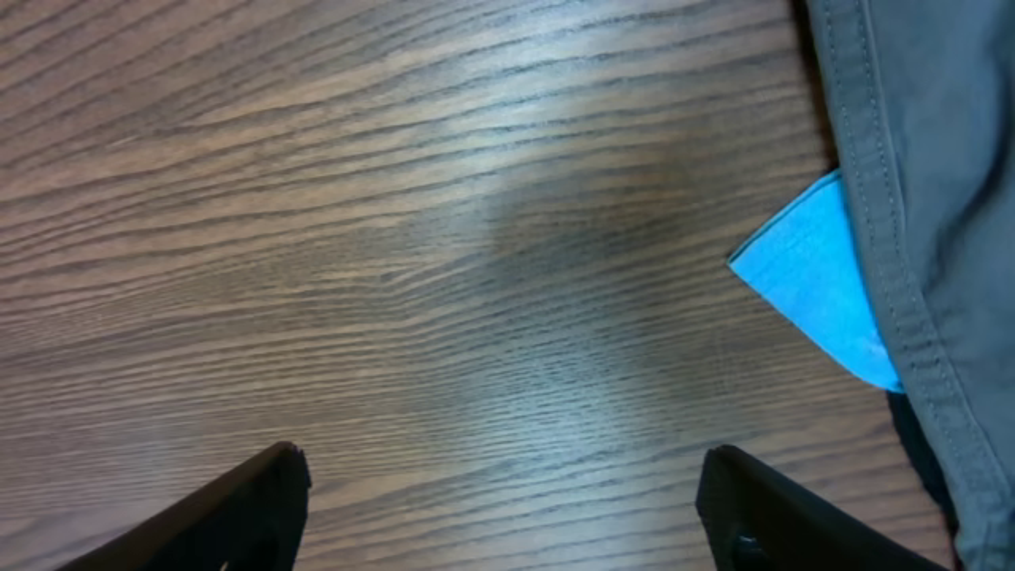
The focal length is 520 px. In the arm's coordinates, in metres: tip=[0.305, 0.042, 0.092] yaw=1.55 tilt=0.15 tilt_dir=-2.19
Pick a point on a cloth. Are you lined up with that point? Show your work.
Cloth: pixel (795, 262)
Going straight down, the gripper lands at: (539, 286)
Error right in the image ≈ 0.086 m
Error up in the image ≈ 0.015 m
Image right, in the arm's axes = (cos(yaw), sin(yaw)) = (cos(1.55), sin(1.55)) = (0.021, 1.000)
Image up, in the arm's axes = (-sin(yaw), cos(yaw)) = (-1.000, 0.021)
Move = error right × image right + error up × image up = 0.086 × (0.021, 1.000) + 0.015 × (-1.000, 0.021) = (-0.013, 0.086) m
Target = tip + move = (0.305, 0.042) + (-0.013, 0.086) = (0.292, 0.128) m
Distance to move = √((-0.013)² + 0.086²) = 0.087 m
Lined up (within 0.02 m)? 0.087 ≥ 0.02, so no
